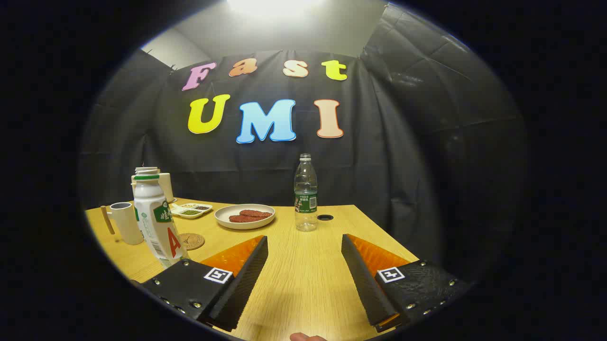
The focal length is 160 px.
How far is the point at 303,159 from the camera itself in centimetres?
39.4

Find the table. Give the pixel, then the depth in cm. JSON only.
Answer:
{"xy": [303, 279], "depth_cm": 18.2}

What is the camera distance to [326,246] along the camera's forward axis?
0.942 ft

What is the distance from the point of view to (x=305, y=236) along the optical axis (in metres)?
0.341

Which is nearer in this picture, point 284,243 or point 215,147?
point 284,243

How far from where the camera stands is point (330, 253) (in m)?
0.258

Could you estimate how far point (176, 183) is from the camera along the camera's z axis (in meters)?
0.715

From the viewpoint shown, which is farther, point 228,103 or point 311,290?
point 228,103

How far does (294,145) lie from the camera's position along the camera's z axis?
762 mm

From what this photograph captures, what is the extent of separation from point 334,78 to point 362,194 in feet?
2.670

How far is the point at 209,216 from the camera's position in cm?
44.5

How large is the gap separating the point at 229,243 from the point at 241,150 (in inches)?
22.98

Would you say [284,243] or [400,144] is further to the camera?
[400,144]

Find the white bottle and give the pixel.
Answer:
[154, 217]

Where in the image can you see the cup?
(124, 222)

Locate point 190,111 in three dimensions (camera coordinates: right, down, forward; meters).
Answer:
(-0.728, -0.476, 0.696)

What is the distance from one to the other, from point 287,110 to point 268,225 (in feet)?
2.149

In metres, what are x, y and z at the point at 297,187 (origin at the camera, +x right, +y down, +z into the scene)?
(-0.021, 0.032, 0.388)

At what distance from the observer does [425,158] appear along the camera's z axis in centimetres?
66.2

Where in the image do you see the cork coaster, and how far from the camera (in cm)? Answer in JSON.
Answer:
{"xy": [191, 241], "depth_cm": 25.3}

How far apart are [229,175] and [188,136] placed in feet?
1.348
